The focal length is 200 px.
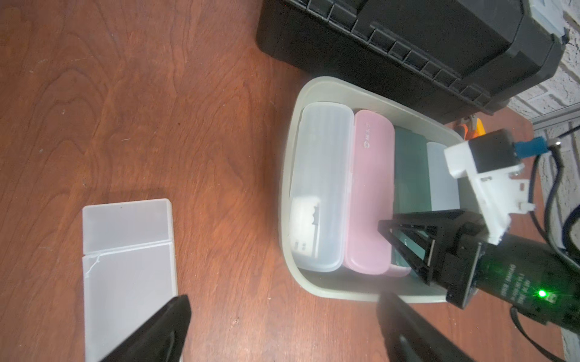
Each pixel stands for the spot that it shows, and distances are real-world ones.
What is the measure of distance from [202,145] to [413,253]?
0.287 m

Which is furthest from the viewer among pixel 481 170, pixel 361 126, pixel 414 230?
pixel 361 126

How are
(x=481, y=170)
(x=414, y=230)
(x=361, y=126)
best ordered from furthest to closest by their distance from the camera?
1. (x=361, y=126)
2. (x=414, y=230)
3. (x=481, y=170)

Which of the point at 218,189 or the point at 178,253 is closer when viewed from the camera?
the point at 178,253

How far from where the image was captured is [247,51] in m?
0.302

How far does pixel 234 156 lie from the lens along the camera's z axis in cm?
27.0

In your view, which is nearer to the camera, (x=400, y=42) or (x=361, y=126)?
(x=400, y=42)

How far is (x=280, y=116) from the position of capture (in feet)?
0.999

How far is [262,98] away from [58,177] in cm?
24.4

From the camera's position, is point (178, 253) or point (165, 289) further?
point (178, 253)

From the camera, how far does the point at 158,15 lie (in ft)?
0.866

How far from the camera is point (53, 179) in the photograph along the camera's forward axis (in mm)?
200

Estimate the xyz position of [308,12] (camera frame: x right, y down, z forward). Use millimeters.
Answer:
(25, -184, 229)

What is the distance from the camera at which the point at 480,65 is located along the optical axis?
0.270 m

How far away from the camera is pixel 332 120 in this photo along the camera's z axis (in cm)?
28.7

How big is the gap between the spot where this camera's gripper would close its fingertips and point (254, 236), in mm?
171

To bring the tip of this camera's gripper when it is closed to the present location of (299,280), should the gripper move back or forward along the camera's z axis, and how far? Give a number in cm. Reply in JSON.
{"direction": "forward", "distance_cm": 11.3}

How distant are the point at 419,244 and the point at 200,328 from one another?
268mm

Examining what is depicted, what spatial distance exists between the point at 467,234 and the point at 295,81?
28.8 centimetres

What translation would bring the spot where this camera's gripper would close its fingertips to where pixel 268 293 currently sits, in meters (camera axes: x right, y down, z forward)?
(-0.022, 0.076, 0.161)

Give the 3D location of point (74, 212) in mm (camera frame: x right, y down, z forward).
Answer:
(-211, 24, 202)

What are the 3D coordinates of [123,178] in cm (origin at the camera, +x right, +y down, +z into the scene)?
(-17.7, -0.9, 22.1)

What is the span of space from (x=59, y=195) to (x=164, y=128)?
0.116 metres

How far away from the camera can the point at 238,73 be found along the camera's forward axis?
292 millimetres

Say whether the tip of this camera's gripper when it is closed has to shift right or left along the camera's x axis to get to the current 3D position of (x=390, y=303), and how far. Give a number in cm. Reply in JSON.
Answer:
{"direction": "right", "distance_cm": 4.3}

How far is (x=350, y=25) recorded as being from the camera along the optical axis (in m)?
0.239

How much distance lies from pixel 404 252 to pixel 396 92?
0.780 ft
